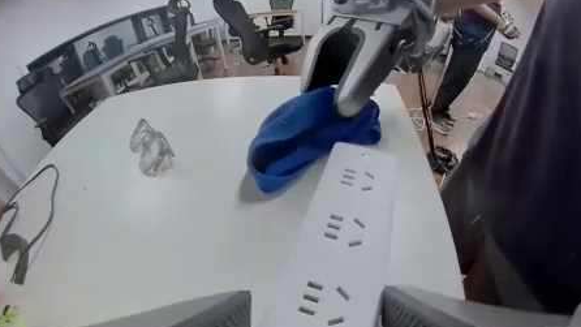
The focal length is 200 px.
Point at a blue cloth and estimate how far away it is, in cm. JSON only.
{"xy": [301, 132], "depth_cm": 17.3}
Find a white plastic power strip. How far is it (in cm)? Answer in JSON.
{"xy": [327, 278], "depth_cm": 9.6}
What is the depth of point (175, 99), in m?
0.316
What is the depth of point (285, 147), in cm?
17.1
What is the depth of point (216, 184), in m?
0.178
